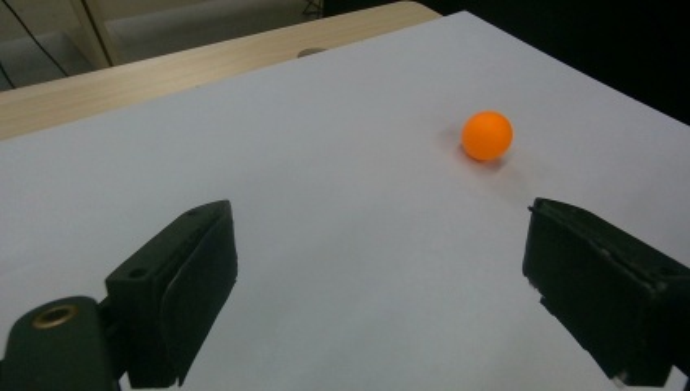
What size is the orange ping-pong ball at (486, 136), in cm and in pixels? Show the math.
Real size ~ 3.8 cm
Endpoints: (461, 136), (511, 136)
Size in the image = 511 - 461 = 50 px
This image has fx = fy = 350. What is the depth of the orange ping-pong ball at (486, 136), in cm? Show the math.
Distance = focal length * real size / size in the image = 350 * 3.8 / 50 = 26.6 cm
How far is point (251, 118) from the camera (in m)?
0.301
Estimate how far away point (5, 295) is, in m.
0.187
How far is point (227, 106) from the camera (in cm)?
30.7
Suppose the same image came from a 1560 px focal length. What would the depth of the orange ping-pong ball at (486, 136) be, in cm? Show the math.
Distance = focal length * real size / size in the image = 1560 * 3.8 / 50 = 118.6 cm
